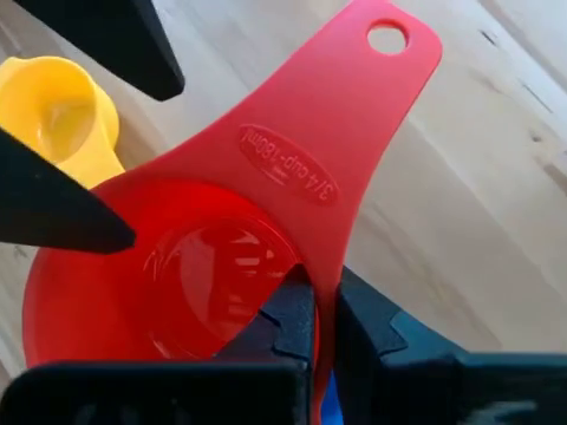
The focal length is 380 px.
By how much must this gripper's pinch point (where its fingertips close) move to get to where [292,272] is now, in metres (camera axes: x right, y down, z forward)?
(-0.009, -0.004, -0.011)

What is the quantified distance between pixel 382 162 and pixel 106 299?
0.608 feet

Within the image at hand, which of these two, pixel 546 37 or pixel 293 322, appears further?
pixel 546 37

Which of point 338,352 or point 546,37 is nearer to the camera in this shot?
point 338,352

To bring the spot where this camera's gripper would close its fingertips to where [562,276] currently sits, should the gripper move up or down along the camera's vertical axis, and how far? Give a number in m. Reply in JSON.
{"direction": "down", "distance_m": 0.020}

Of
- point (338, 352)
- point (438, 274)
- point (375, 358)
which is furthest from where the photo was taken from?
point (438, 274)

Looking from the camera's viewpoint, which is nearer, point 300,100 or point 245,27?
point 300,100

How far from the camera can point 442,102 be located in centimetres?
24.9

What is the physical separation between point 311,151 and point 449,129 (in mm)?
191

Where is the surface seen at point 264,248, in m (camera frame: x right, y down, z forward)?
(-0.006, 0.012, 0.128)

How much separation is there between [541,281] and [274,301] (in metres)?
0.221

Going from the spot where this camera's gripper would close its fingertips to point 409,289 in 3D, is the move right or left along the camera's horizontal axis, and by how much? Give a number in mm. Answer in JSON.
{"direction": "right", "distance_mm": 67}

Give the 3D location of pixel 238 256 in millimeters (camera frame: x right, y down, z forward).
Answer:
(-15, 15, 129)

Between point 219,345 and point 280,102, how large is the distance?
0.274 feet

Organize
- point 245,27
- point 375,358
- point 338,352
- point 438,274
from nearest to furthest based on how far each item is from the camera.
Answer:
point 375,358
point 338,352
point 438,274
point 245,27

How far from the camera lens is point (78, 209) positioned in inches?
2.87

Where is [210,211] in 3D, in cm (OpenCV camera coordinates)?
(-2.3, 0.0, 12.4)

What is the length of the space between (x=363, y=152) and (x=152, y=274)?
0.081 metres

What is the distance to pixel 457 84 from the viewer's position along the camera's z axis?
9.82 inches

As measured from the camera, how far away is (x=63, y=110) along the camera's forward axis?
0.263 m

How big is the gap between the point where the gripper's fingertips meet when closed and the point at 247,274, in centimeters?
3.0

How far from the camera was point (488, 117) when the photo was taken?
0.805 feet

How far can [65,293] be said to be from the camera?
106mm

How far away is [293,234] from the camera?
8.8 centimetres

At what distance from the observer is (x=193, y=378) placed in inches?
1.37

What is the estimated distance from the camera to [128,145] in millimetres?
263

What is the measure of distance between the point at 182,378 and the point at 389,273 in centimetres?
21.9
